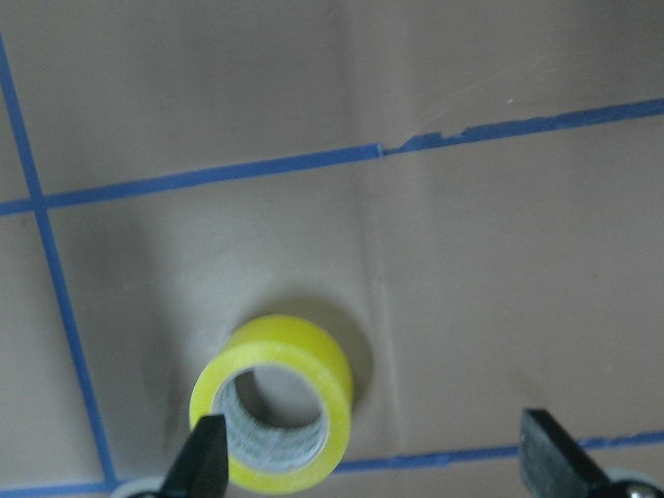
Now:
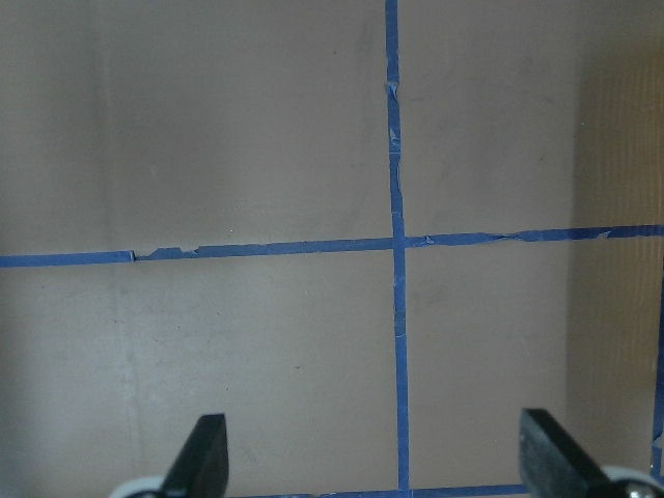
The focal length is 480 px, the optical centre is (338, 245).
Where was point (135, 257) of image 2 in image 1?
[383, 151]
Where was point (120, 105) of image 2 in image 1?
out of view
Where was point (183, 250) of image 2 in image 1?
[445, 135]
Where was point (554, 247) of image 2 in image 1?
out of view
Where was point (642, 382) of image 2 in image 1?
out of view
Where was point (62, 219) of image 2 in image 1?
[289, 110]
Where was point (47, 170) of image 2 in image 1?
[267, 48]
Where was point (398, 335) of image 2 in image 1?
out of view
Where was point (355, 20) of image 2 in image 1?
out of view
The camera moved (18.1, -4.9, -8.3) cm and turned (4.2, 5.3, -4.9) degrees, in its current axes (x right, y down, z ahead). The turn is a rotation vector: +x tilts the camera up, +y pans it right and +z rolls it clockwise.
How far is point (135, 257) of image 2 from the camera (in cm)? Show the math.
In image 1: (383, 151)
Lens distortion: small
Corrected for the turn = (383, 151) rotated by (-4.2, -5.3, 4.9) degrees = (344, 190)
Disparity in x = 344 - 135 = 209 px
Pixels from centre = 344 - 338 = 6 px
Depth = (focal length × move right - pixels from centre × move ahead) / disparity = (480 × 18.1 - 6 × (-8.3)) / 209 = (8688 - (-49.8)) / 209 = 8737.8 / 209 = 41.8 cm
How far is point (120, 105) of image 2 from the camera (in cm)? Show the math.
In image 1: out of view, so can't triangulate
Depth ≈ 39.9 cm
